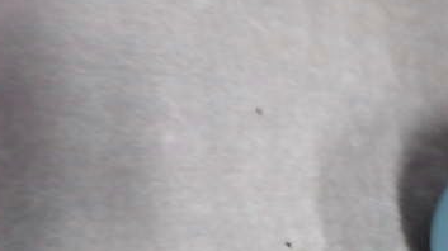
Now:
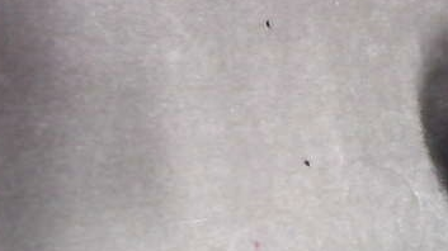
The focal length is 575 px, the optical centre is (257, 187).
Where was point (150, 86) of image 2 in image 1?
[144, 166]
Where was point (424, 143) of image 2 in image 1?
[401, 230]
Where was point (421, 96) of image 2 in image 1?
[400, 185]
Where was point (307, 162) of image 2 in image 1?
[289, 244]
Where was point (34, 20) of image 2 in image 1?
[40, 100]
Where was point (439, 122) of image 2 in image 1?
[416, 210]
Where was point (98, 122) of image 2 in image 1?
[91, 198]
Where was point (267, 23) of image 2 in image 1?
[258, 110]
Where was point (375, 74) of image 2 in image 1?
[356, 162]
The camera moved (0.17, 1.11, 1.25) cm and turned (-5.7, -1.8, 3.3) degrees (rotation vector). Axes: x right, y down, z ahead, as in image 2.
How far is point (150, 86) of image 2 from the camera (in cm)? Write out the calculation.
In image 1: (144, 166)
Lens distortion: small
With the camera's turn undone = (144, 166) rotated by (5.7, 1.8, -3.3) degrees = (159, 115)
Disparity in y = 115 - 86 = 29 px
Pixels from centre = 115 - 187 = -72 px
Depth = (focal length * move down - pixels from centre * move ahead) / disparity = (575 * 1.11 - (-72) * 1.25) / 29 = (638.25 - (-90)) / 29 = 728.25 / 29 = 25.1 cm
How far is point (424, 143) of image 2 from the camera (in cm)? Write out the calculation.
In image 1: (401, 230)
Lens distortion: small
With the camera's turn undone = (401, 230) rotated by (5.7, 1.8, -3.3) degrees = (421, 164)
Disparity in y = 164 - 143 = 21 px
Pixels from centre = 164 - 187 = -23 px
Depth = (focal length * move down - pixels from centre * move ahead) / disparity = (575 * 1.11 - (-23) * 1.25) / 21 = (638.25 - (-28.75)) / 21 = 667 / 21 = 31.8 cm
